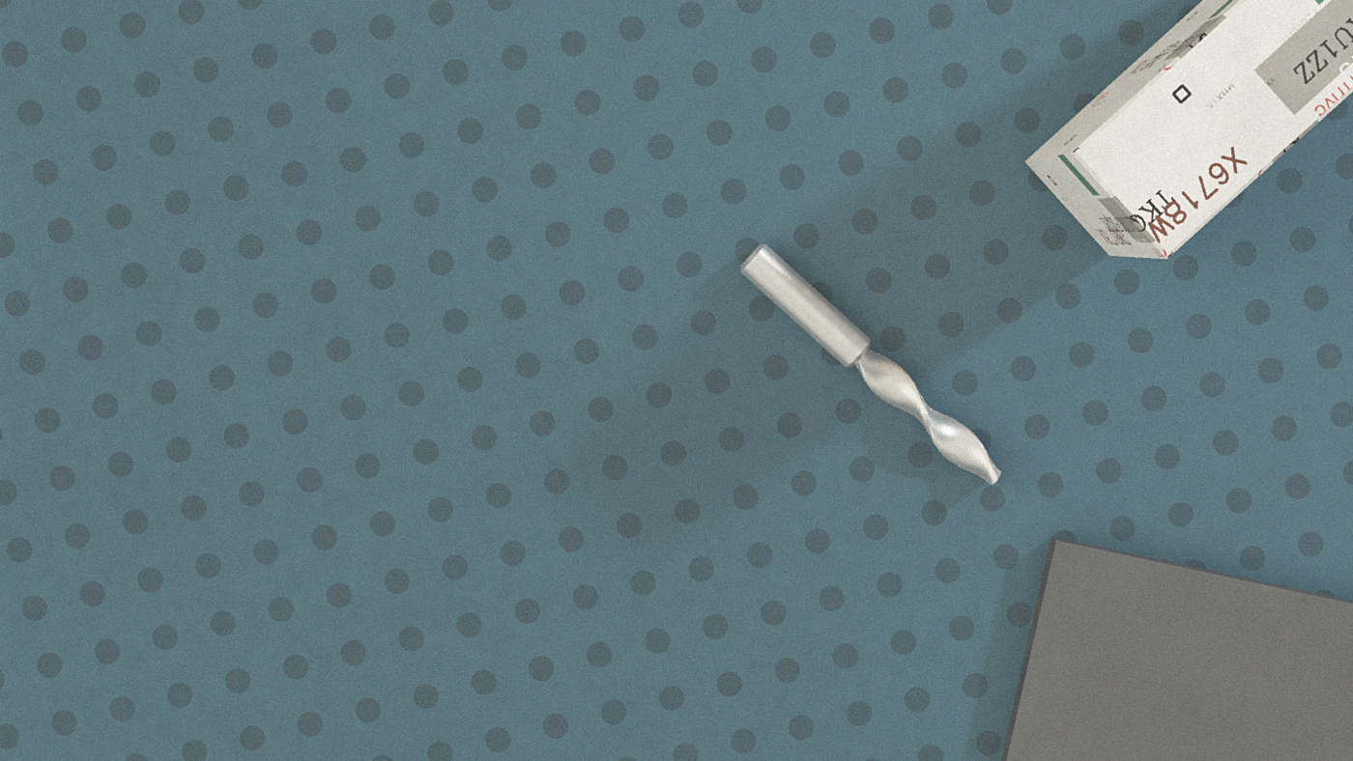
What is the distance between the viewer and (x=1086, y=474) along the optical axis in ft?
1.938

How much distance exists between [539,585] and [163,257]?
11.8cm

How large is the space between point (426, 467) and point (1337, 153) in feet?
0.745

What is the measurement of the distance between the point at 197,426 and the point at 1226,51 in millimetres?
252

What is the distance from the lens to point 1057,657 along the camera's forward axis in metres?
0.586

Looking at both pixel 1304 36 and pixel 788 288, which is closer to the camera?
pixel 1304 36

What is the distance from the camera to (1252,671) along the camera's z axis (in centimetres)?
58.6

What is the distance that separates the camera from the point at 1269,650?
58.6 centimetres

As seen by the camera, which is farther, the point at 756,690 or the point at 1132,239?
the point at 756,690

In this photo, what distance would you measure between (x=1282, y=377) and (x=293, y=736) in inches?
9.84

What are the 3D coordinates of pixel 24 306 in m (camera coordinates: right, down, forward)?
(-0.154, -0.017, 0.588)

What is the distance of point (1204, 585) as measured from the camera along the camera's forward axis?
585mm

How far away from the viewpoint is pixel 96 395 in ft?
1.933

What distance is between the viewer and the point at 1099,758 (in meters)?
0.587

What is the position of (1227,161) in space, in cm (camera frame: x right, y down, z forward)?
(11.4, -4.5, 51.7)

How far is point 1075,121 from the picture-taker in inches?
22.57

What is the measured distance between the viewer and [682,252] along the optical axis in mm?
587

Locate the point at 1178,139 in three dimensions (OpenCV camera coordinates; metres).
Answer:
(0.104, -0.050, 0.517)

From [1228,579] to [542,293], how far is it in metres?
0.175
